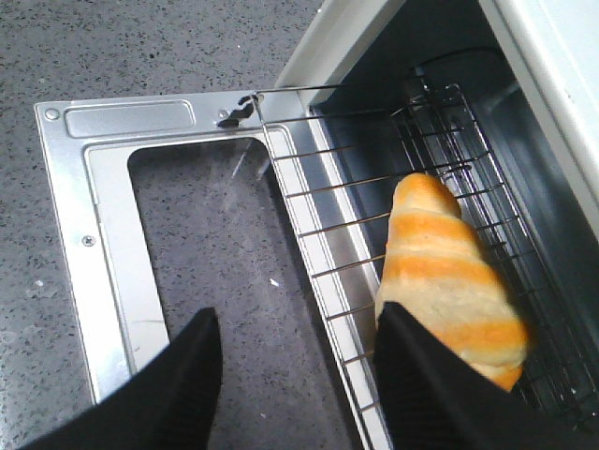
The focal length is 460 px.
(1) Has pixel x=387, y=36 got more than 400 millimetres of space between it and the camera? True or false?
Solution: False
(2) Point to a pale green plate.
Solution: Not visible
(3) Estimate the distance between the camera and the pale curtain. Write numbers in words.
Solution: Can't see any pale curtain
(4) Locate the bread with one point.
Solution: x=448, y=272
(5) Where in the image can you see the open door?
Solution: x=75, y=225
